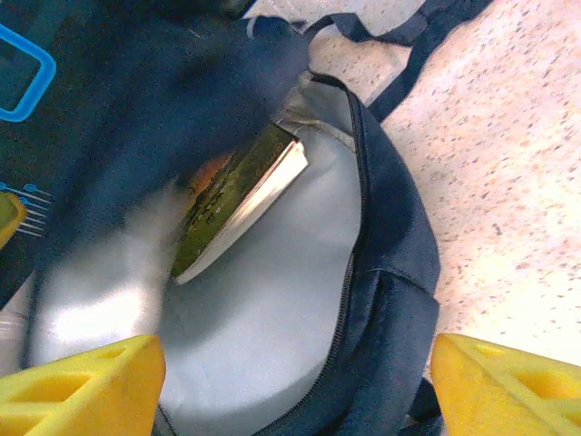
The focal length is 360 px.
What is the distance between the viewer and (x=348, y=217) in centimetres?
27.2

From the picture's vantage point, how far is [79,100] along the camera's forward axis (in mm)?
540

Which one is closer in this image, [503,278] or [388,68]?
[503,278]

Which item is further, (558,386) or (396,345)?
(396,345)

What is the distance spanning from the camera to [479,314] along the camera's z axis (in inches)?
8.08

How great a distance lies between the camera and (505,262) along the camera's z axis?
205mm

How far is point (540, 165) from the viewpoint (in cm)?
20.9

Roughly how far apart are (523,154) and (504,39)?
92mm

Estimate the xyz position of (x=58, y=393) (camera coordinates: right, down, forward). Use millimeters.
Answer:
(-48, 35, 72)

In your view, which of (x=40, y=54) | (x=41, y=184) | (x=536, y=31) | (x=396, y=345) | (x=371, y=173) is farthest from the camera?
(x=41, y=184)

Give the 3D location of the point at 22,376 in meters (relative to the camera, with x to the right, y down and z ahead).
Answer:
(-0.053, 0.030, 0.069)

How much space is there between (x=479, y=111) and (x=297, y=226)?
0.16 meters

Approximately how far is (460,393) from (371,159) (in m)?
0.14

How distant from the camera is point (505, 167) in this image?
22.1 cm

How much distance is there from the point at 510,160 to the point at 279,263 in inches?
7.05

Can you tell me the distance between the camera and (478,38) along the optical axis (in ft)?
0.85

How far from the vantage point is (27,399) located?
2.60 inches

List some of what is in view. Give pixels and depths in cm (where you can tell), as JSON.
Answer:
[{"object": "dark strap", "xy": [414, 59], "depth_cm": 28.8}, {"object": "thin green-covered book", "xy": [237, 197]}, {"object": "speckled table", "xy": [508, 181], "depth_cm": 21.8}, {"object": "navy backpack", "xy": [390, 272], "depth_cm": 17.1}]
